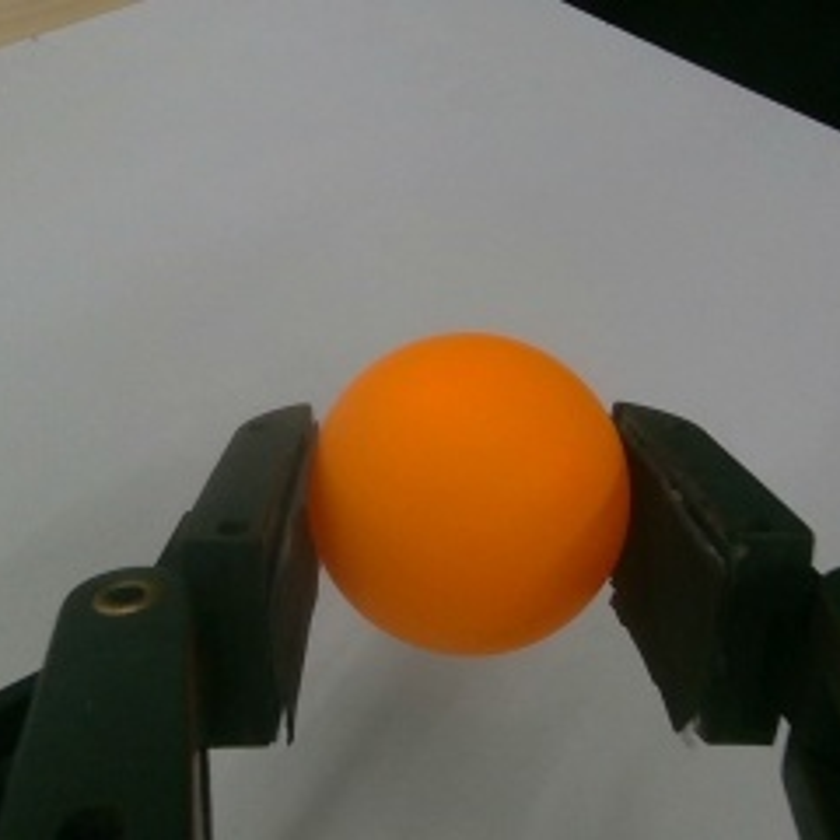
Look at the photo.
Query: Verify: width of the orange ball > 6 cm? Answer in JSON.
Result: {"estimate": false}
Query: How far away does the orange ball sit from the point where this was shot in centimetres? Answer in JSON.
Result: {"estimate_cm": 7.0}
